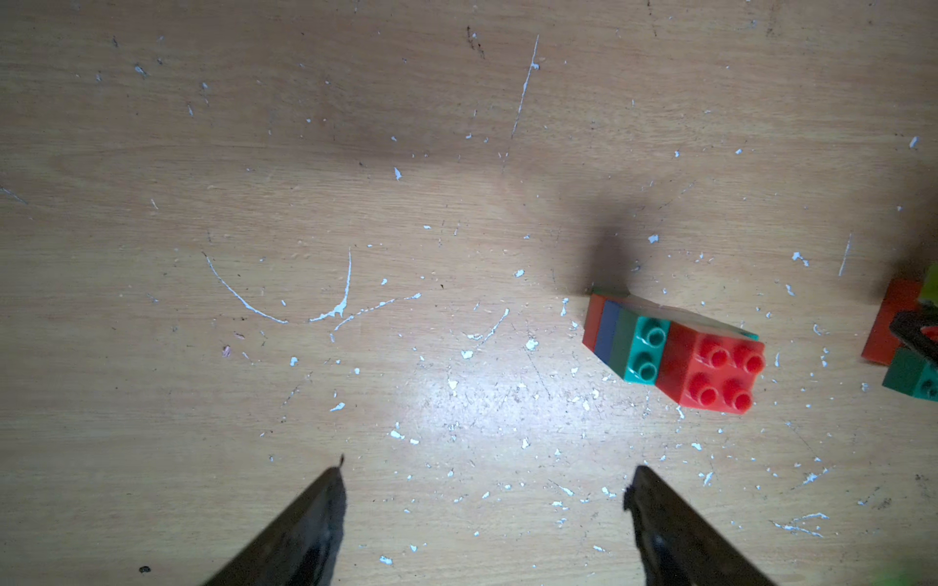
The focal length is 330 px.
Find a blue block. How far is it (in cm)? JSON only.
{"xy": [610, 310], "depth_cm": 18.4}
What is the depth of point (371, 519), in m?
0.27
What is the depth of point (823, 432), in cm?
29.0
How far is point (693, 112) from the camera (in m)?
0.23
